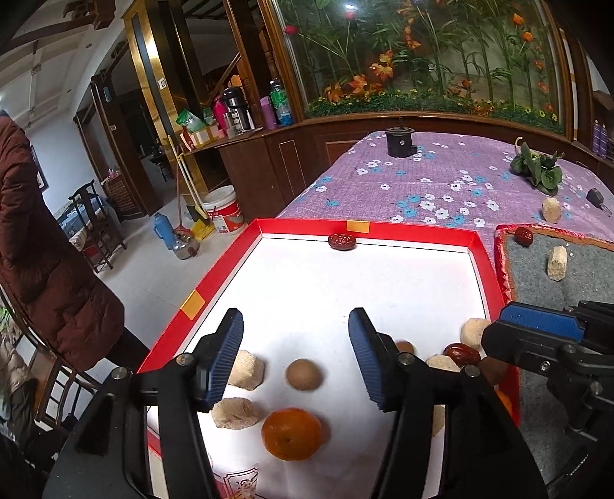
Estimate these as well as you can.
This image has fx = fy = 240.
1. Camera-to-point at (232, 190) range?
72.0 inches.
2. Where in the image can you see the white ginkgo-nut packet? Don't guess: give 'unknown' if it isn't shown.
unknown
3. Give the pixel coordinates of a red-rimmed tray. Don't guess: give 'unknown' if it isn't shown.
(226, 268)
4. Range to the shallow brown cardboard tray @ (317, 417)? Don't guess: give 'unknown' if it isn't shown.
unknown
